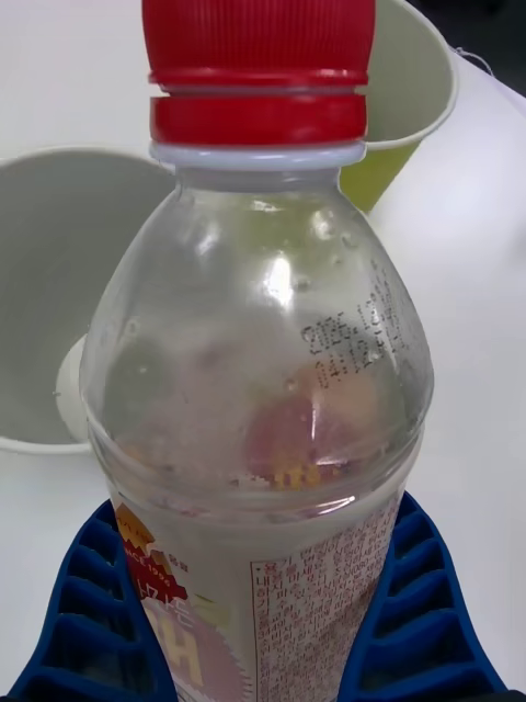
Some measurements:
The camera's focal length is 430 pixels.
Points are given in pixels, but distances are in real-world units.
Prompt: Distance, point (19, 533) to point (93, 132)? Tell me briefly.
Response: Straight line: 48.4 centimetres.

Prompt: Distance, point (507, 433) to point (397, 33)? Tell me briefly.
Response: Straight line: 43.7 centimetres.

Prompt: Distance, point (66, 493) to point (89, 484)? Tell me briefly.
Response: Straight line: 2.2 centimetres.

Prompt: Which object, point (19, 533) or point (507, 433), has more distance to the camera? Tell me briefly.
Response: My answer is point (507, 433).

